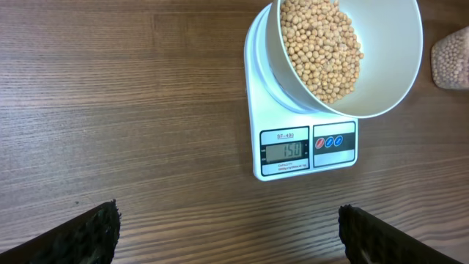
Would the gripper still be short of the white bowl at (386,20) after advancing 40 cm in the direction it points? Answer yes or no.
No
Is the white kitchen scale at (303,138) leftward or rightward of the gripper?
Right
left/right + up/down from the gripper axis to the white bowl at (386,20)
17.0 cm right / 6.9 cm up
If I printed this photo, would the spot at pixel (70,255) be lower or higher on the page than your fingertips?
Lower
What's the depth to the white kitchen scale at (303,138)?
29.3 cm
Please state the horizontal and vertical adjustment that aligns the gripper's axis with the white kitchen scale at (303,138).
8.5 cm right / 6.3 cm down
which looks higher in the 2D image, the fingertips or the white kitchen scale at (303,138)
The white kitchen scale at (303,138)
